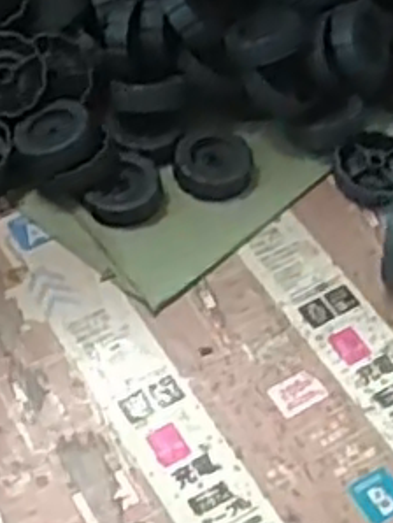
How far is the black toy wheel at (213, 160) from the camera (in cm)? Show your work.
Endpoints: (172, 164), (254, 164)
True size ≈ 4.0 cm
Size in pixels = 254 - 172 = 82 px
Focal length ≈ 1000 px
Distance from the camera = focal length × true size / size in pixels = 1000 × 4.0 / 82 = 48.8 cm
